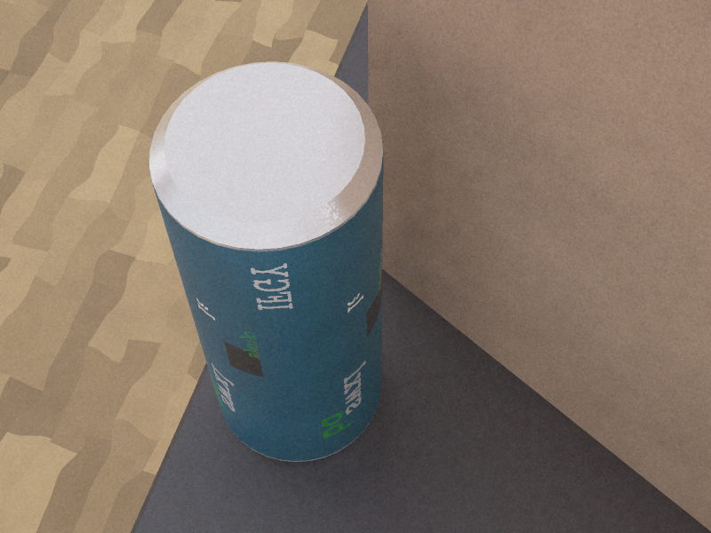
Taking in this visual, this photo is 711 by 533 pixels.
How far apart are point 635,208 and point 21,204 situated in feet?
3.314

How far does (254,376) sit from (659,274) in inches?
4.23

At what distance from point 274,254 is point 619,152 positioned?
80 millimetres

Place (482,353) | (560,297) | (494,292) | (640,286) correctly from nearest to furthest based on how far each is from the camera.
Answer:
1. (640,286)
2. (560,297)
3. (494,292)
4. (482,353)

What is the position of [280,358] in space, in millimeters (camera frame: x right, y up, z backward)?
(-19, -24, -277)

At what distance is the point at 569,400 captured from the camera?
0.342 metres

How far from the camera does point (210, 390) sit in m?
0.358

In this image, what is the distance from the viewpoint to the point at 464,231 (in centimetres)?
31.9

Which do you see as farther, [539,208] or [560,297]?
[560,297]

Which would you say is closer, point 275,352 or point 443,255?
point 275,352

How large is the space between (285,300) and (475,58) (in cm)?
7.3

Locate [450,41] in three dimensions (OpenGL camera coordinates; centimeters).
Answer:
(2.3, 5.4, -26.1)

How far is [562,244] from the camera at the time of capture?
28.5 cm

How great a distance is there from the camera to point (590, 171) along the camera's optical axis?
25.5 cm

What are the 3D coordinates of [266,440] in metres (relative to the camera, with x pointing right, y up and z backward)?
(-0.027, -0.053, -0.328)

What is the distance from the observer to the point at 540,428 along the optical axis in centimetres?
34.9

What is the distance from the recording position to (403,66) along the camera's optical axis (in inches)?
11.15

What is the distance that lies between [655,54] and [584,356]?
123 millimetres

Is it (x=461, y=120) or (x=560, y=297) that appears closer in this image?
(x=461, y=120)

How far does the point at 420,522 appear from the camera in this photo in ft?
1.094

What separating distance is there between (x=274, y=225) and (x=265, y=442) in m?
0.118

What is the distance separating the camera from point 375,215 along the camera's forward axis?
251mm

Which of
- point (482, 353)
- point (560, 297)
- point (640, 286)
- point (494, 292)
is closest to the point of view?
point (640, 286)
